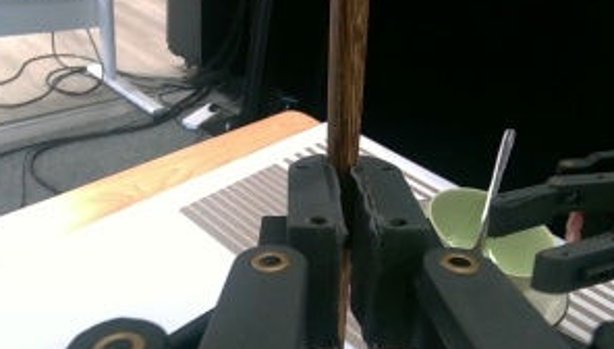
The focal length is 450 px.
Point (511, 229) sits 26 cm from the camera.
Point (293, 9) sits 165 cm from the camera.
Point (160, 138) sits 176 cm from the camera.
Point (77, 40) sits 238 cm from the camera.
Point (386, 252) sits 8 cm from the camera.
